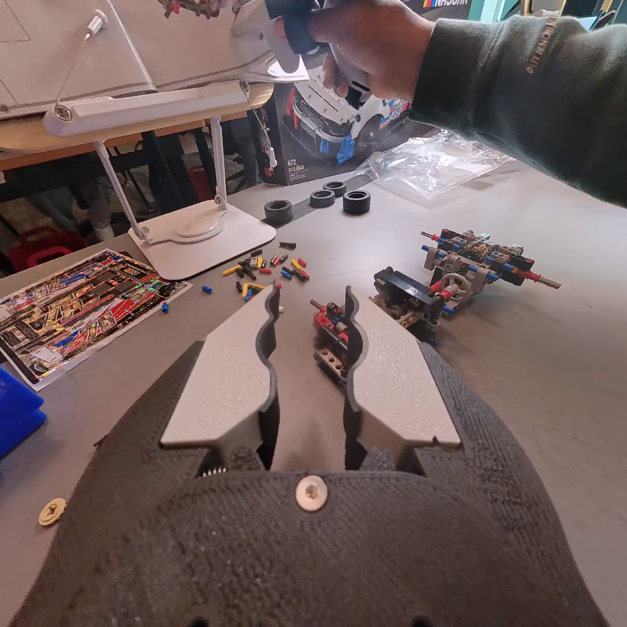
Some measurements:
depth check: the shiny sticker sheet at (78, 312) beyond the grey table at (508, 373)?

Yes.

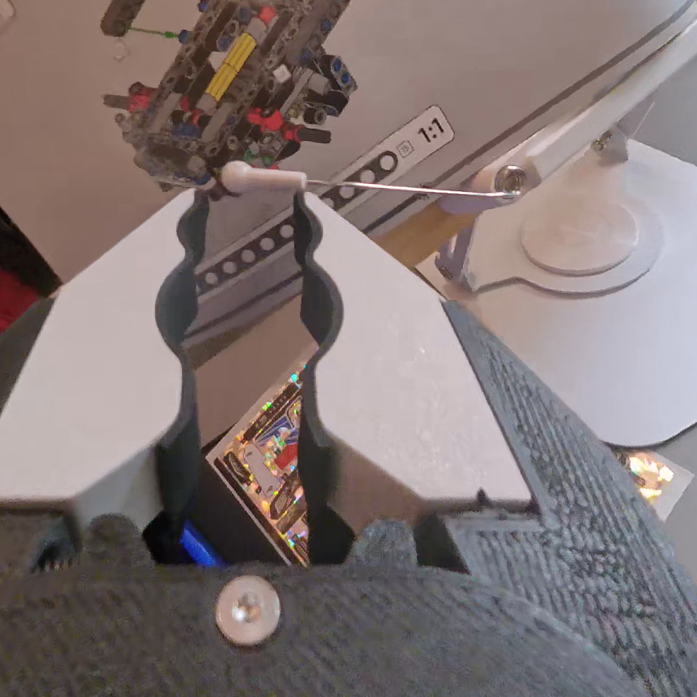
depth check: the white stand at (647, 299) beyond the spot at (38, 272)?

No.

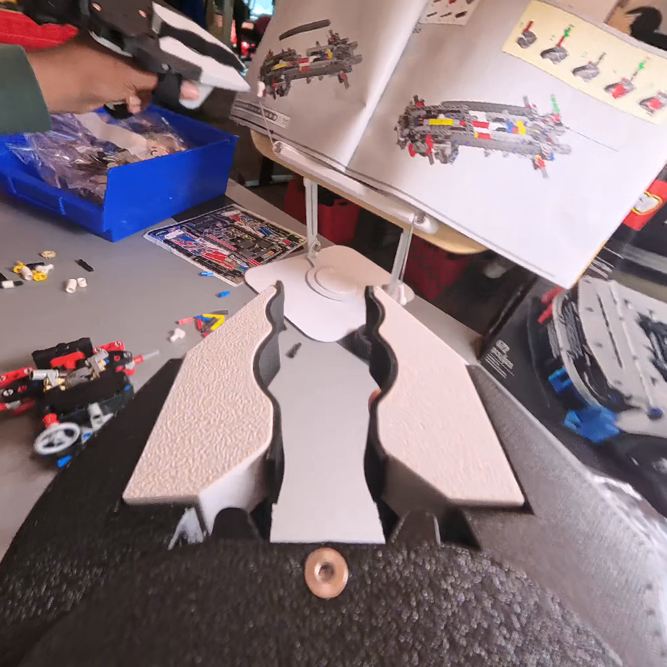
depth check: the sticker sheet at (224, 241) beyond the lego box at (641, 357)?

Yes.

